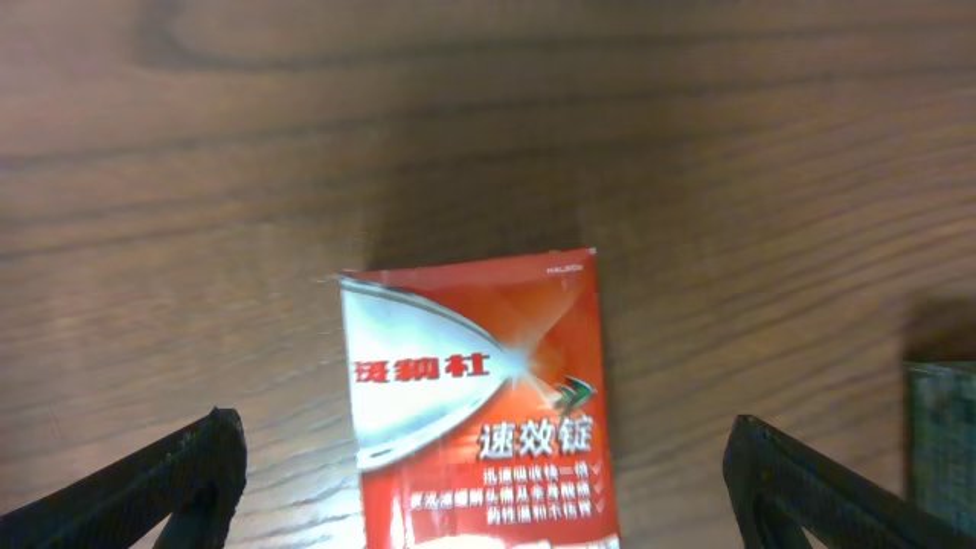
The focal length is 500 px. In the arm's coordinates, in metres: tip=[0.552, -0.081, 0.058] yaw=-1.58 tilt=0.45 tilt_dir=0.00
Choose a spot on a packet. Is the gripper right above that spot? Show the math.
Packet: at (473, 334)
Going straight down, the gripper lands at: (483, 410)
Error right in the picture ≈ -0.003 m
Error up in the picture ≈ 0.020 m
Picture right, in the arm's axes = (cos(yaw), sin(yaw)) = (cos(-1.58), sin(-1.58)) = (-0.009, -1.000)
Picture up, in the arm's axes = (-sin(yaw), cos(yaw)) = (1.000, -0.009)
Move = error right × picture right + error up × picture up = -0.003 × (-0.009, -1.000) + 0.020 × (1.000, -0.009) = (0.020, 0.003) m
New position = tip + move = (0.552, -0.081) + (0.020, 0.003) = (0.572, -0.078) m
Distance to move = √(0.020² + 0.003²) = 0.02022 m
Lined up (within 0.02 m)? 0.02022 ≥ 0.02, so no
